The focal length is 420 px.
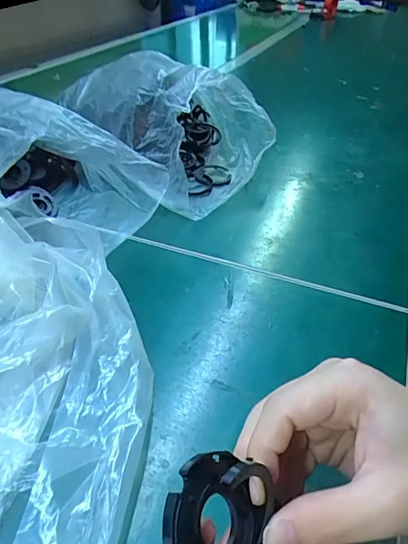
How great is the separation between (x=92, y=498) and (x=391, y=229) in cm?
43.1

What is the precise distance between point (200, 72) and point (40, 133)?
0.665 feet

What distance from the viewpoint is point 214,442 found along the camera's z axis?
0.288 metres

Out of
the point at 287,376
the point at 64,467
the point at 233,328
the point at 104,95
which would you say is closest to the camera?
the point at 64,467

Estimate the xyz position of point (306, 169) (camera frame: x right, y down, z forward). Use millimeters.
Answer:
(150, -150, 618)

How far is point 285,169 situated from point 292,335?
0.315 metres

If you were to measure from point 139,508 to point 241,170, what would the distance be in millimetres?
448

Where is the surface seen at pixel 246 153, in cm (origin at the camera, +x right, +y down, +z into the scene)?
(6.1, -16.8, 59.9)

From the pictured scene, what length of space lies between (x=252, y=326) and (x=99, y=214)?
0.807 ft

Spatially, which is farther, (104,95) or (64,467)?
(104,95)

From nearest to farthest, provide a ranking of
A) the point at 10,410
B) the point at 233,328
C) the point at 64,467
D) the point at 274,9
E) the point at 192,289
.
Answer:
1. the point at 64,467
2. the point at 10,410
3. the point at 233,328
4. the point at 192,289
5. the point at 274,9

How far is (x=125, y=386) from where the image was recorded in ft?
0.958

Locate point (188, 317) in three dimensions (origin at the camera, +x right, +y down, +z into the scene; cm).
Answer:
(-1.4, 4.1, 38.2)

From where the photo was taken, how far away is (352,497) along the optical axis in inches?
7.07

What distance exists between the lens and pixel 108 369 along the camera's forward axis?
295 millimetres

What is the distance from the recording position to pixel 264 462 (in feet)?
0.610

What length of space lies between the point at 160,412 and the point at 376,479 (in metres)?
0.163

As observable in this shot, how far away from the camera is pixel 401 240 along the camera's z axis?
486 mm

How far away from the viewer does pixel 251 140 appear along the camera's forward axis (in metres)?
0.589

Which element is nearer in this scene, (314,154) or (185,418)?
(185,418)

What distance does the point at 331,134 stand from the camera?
0.733 metres

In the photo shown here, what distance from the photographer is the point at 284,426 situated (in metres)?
0.189

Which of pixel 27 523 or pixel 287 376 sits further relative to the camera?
pixel 287 376
